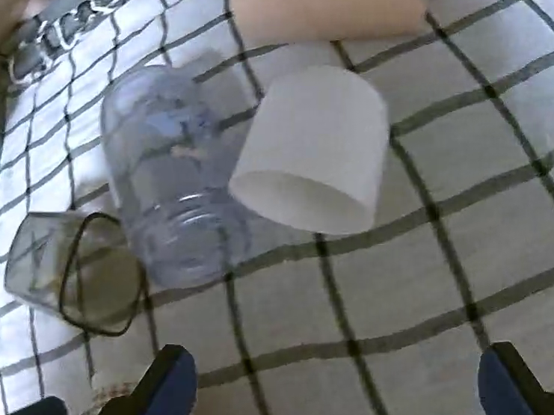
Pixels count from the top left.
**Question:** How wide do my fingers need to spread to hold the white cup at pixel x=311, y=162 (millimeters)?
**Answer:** Approx. 62 mm

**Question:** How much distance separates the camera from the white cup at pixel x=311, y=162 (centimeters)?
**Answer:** Approx. 18.2 cm

